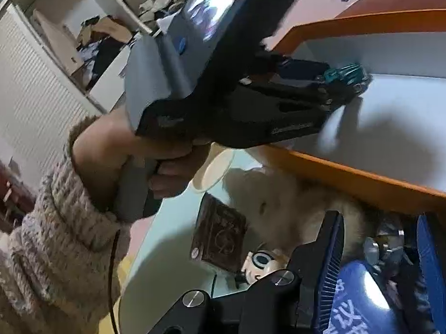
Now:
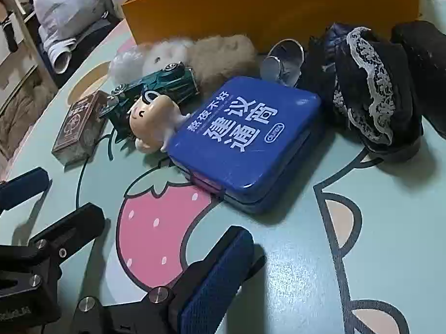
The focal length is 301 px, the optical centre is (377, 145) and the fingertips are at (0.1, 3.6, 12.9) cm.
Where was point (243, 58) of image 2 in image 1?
[352, 237]
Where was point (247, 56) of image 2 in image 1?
[355, 234]
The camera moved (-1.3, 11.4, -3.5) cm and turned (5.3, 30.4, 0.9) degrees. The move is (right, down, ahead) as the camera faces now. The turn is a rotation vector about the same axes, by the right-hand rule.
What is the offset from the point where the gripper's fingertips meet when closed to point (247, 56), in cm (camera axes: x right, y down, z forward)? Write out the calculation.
Match in image 1: (355, 234)
Lens distortion: noticeable, but triangulation still works here
Without the rotation = (355, 234) rotated by (-5.3, -30.4, -0.9) degrees = (167, 291)
Shift in y = 291 - 56 = 235 px
Pixels from centre = 291 - 145 = 146 px
Depth = (focal length * move down - pixels from centre * move ahead) / shift = (301 * 11.4 - 146 * (-3.5)) / 235 = (3431.4 - (-511)) / 235 = 3942.4 / 235 = 16.8 cm
Right of the camera ≈ -8.1 cm
Down from the camera ≈ -5.5 cm
From the fingertips = (right, down, depth) - fingertips = (-8.1, -5.5, 16.8) - (0.1, 3.6, 12.9) = (-8.2, -9.1, 3.9) cm
Between the fingers? no
